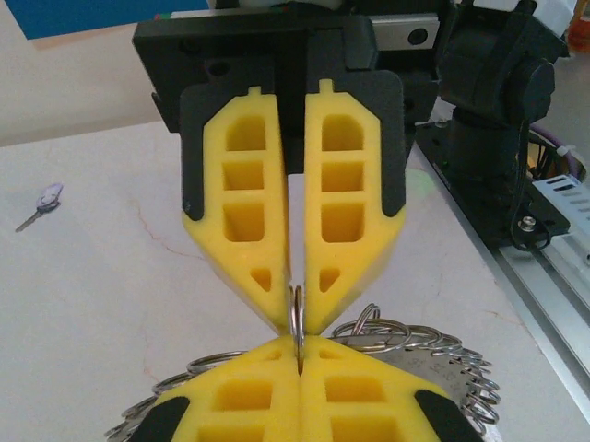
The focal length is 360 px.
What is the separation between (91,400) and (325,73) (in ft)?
0.857

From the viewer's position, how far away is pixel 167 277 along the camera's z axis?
31.8 cm

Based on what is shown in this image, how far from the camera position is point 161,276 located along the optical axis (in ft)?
1.047

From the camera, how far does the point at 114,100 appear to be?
0.600 m

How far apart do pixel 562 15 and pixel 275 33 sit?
0.261m

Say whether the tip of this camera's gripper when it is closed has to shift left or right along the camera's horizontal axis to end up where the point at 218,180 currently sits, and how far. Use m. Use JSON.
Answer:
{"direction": "left", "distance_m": 0.022}

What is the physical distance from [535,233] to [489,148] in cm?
8.2

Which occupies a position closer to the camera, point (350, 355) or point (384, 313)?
point (350, 355)

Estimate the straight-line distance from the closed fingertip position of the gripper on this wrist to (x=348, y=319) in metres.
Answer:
0.180

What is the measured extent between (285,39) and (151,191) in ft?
1.172

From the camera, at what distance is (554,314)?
0.814ft

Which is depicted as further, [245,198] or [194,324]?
[194,324]

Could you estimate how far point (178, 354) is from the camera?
0.856 ft

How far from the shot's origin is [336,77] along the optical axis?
0.101m

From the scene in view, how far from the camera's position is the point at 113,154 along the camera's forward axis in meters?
0.503

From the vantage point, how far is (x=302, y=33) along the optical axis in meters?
0.105

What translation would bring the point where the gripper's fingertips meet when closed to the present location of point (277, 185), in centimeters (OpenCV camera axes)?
(-0.6, -4.4, 0.3)

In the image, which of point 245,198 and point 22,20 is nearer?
point 245,198

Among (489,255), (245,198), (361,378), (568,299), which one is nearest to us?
(361,378)

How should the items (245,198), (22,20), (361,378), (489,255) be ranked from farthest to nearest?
(22,20), (489,255), (245,198), (361,378)

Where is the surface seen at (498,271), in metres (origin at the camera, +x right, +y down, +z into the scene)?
(0.158, 0.040, 0.281)

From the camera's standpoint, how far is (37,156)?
530mm

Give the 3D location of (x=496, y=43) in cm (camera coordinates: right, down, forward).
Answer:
(14.4, -12.6, 25.6)

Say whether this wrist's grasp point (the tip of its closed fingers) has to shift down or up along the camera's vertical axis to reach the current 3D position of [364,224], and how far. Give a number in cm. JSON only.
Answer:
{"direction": "up", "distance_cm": 3.4}

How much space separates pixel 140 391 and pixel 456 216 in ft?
0.961

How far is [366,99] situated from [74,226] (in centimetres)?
39.3

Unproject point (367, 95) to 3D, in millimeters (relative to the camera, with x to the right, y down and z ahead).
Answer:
(20, -34, 99)
